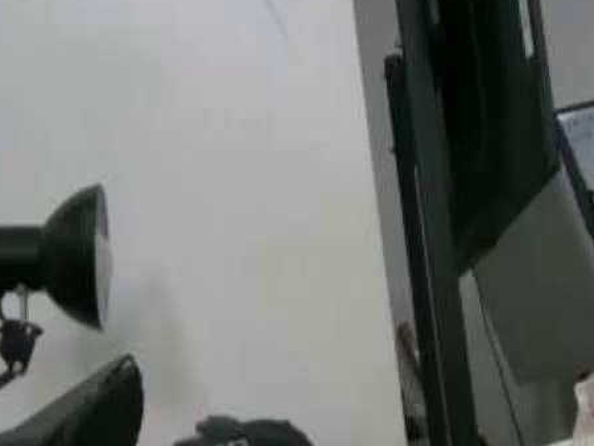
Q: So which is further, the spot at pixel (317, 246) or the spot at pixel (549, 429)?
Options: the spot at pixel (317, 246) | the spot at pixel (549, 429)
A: the spot at pixel (549, 429)
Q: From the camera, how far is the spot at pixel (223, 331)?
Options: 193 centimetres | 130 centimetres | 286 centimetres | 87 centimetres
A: 87 centimetres
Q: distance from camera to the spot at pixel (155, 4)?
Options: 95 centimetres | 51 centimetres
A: 95 centimetres
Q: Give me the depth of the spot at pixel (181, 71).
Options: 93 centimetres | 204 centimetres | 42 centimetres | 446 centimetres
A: 93 centimetres
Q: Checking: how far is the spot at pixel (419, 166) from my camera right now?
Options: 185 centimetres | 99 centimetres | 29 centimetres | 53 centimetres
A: 99 centimetres
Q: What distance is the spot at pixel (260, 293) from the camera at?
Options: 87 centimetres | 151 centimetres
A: 87 centimetres
